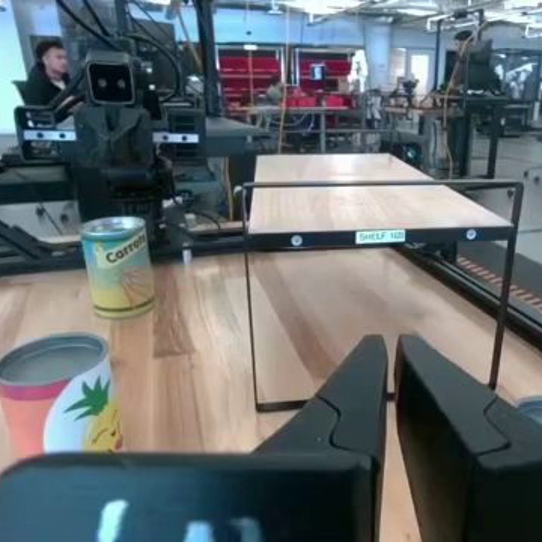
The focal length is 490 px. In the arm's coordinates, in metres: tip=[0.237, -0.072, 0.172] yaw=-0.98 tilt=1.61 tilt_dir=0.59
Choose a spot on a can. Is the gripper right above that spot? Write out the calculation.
Can: at (53, 374)
Spot straight below the gripper: below the picture
Offset right in the picture ≈ -0.192 m
Offset up in the picture ≈ 0.170 m
Picture right, in the arm's axes = (cos(yaw), sin(yaw)) = (cos(-0.98), sin(-0.98)) = (0.557, -0.830)
Picture up, in the arm's axes = (-sin(yaw), cos(yaw)) = (0.830, 0.557)
Move = offset right × picture right + offset up × picture up = -0.192 × (0.557, -0.830) + 0.170 × (0.830, 0.557) = (0.034, 0.254) m
Target = tip + move = (0.237, -0.072) + (0.034, 0.254) = (0.271, 0.182) m
Distance to move = √(0.034² + 0.254²) = 0.256 m
Lined up (within 0.02 m)? 0.256 ≥ 0.02, so no
